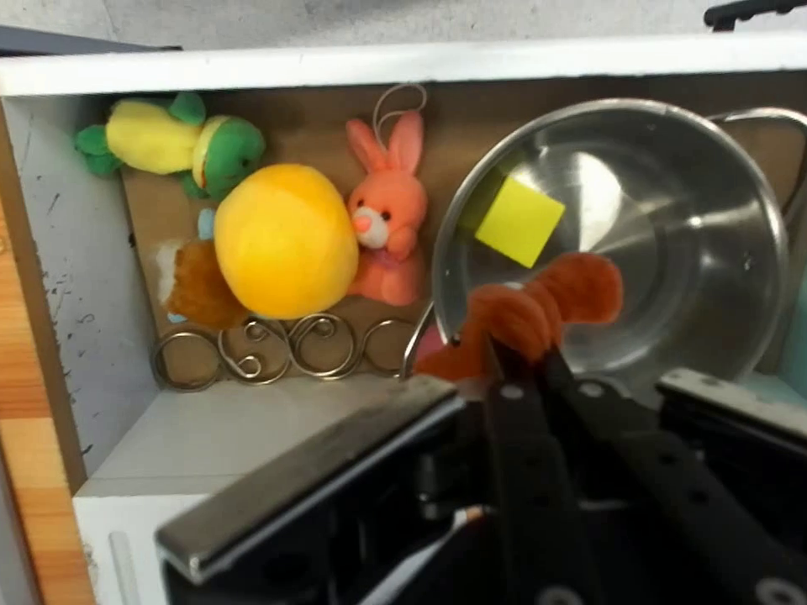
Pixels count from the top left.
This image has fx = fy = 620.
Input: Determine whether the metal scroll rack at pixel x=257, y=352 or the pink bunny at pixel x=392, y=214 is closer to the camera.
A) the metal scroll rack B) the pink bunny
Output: B) the pink bunny
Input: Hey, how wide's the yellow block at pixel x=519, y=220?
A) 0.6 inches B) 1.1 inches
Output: B) 1.1 inches
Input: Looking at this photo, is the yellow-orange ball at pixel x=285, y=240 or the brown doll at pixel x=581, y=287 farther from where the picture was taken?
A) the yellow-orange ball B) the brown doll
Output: A) the yellow-orange ball
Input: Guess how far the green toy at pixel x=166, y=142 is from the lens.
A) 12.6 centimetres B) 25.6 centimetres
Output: B) 25.6 centimetres
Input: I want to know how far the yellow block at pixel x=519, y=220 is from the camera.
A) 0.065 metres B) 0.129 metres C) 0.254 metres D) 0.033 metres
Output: C) 0.254 metres
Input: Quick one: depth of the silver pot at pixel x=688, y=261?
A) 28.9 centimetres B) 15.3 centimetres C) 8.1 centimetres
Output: A) 28.9 centimetres
